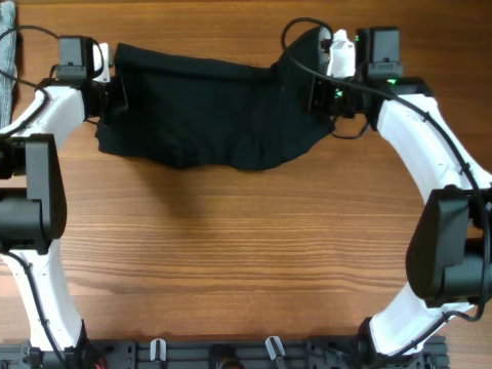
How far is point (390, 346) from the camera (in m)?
0.645
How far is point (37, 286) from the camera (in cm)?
59.9
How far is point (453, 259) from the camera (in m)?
0.465
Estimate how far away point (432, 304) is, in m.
0.499
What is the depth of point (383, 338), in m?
0.653
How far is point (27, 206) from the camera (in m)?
0.535
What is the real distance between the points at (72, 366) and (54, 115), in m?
0.365
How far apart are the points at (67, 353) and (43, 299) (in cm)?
10.7
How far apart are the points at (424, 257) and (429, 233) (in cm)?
3.0
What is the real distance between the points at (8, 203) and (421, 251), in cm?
45.7
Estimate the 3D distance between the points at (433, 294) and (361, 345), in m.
0.259
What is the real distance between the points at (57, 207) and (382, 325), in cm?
46.8
